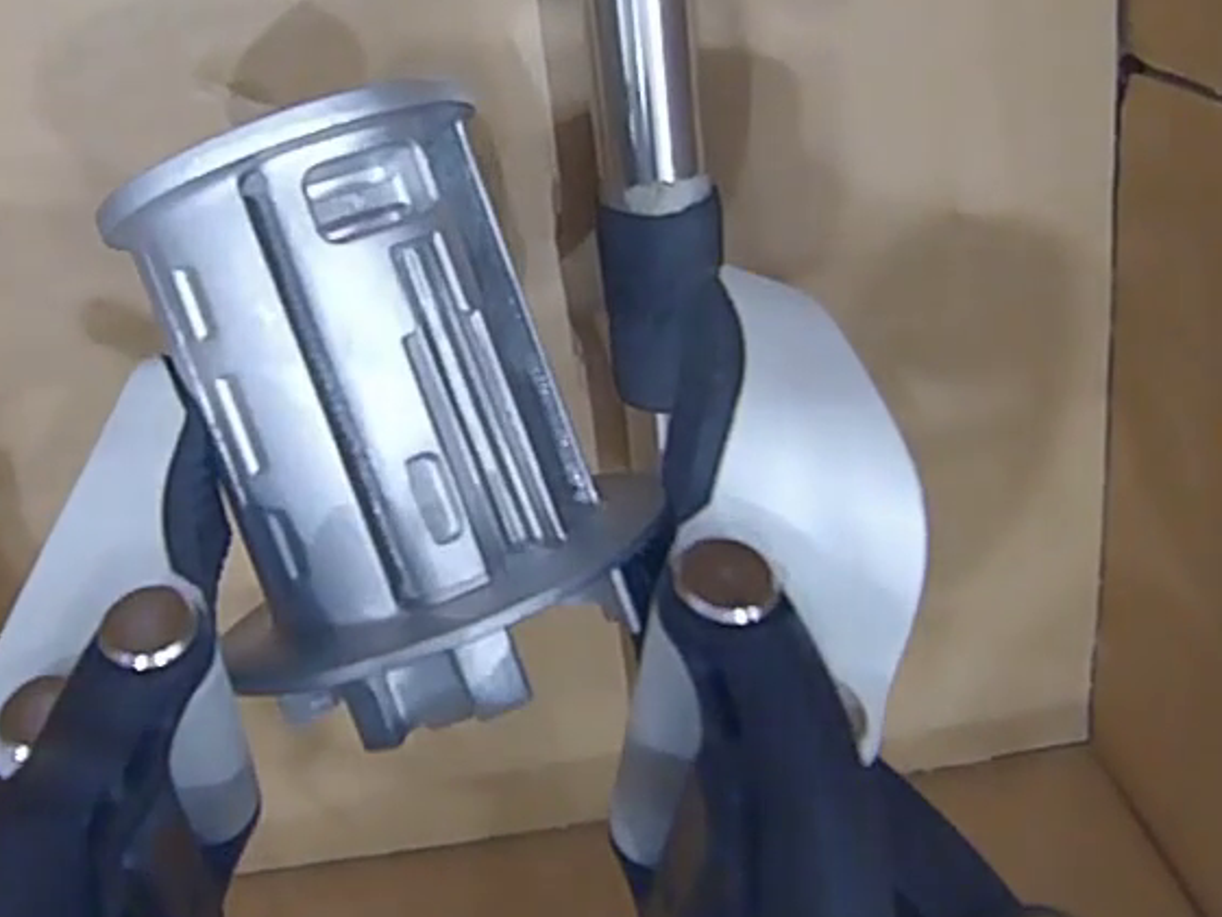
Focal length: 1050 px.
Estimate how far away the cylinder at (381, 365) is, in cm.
10.6
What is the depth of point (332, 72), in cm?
15.7
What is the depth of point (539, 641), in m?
0.208
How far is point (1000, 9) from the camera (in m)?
0.151
